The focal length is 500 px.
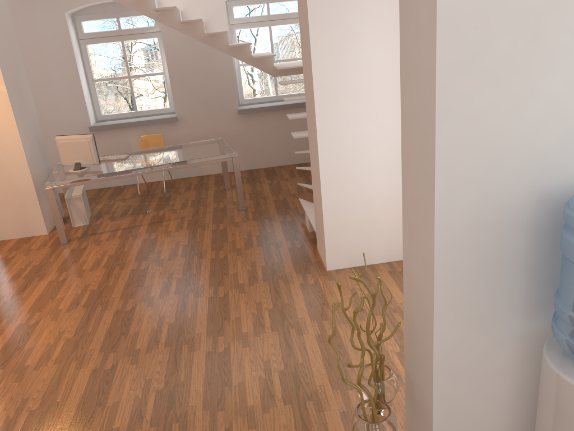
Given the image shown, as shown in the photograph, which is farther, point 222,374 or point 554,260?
point 222,374

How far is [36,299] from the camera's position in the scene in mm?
4581

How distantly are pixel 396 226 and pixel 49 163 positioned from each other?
184 inches

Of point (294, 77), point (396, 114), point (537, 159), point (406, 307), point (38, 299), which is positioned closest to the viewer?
point (537, 159)

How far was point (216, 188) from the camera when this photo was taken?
7.38m

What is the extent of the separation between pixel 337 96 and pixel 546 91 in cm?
248

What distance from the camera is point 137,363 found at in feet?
11.6

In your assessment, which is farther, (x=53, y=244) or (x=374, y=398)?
(x=53, y=244)

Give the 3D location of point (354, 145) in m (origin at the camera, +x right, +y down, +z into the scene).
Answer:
(0.57, -0.60, 4.20)

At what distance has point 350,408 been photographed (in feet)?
9.55

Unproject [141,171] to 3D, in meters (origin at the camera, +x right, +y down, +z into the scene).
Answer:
(-1.72, -0.52, 5.87)

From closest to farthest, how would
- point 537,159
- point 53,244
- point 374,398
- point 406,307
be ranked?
point 537,159
point 374,398
point 406,307
point 53,244

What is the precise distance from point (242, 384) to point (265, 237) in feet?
7.93

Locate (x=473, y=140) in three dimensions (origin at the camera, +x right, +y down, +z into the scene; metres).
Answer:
(0.64, -0.26, 1.71)

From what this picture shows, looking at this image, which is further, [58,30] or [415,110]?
[58,30]

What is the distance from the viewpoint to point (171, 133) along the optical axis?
7.87 meters

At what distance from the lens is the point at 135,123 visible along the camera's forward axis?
25.2 feet

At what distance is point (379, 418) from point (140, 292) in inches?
114

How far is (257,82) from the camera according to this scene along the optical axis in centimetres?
980

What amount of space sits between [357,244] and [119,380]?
2.28 meters

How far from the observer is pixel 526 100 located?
168 centimetres

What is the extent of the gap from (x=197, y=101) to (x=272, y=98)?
126cm

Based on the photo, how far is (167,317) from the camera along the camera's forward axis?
406 cm
